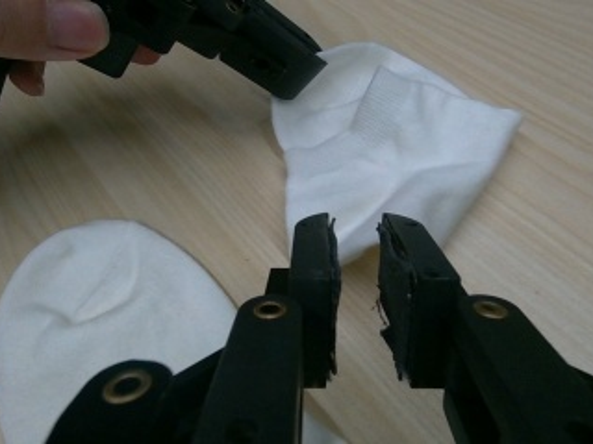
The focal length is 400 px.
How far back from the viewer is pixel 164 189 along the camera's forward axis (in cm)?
17.8

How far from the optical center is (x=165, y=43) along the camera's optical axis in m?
0.136

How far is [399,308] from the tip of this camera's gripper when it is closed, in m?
0.038

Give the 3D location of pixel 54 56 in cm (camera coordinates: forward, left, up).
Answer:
(12.6, 7.3, 5.1)

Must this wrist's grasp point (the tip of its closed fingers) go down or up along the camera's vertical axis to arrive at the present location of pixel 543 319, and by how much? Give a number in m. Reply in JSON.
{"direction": "down", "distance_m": 0.027}

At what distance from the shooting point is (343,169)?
15.8 centimetres

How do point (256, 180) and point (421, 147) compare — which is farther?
point (256, 180)

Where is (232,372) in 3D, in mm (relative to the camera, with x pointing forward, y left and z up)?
(53, 8, -20)

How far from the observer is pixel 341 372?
132 millimetres

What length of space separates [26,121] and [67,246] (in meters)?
0.088

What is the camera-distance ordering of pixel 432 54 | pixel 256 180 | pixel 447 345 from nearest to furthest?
pixel 447 345 < pixel 256 180 < pixel 432 54

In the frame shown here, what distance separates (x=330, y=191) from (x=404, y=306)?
0.285ft

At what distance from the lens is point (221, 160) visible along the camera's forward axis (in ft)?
0.599

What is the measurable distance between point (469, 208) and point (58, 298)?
0.161 m

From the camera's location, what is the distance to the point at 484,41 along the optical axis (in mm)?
201

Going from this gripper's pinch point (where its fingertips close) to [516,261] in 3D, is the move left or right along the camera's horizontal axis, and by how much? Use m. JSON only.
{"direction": "right", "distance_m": 0.065}

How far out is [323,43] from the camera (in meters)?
0.214

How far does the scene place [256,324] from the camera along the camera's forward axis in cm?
6.2

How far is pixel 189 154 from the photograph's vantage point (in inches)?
7.34

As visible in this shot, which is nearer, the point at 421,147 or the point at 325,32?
the point at 421,147

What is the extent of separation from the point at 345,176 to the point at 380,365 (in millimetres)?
70

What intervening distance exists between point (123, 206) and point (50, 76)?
106 millimetres

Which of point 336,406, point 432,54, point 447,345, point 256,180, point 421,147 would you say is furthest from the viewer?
point 432,54

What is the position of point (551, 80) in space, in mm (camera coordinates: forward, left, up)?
(184, -121, 68)

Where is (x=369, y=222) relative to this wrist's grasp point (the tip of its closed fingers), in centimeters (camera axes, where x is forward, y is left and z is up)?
(2.1, -0.9, 0.6)

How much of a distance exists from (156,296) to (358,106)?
0.109 m
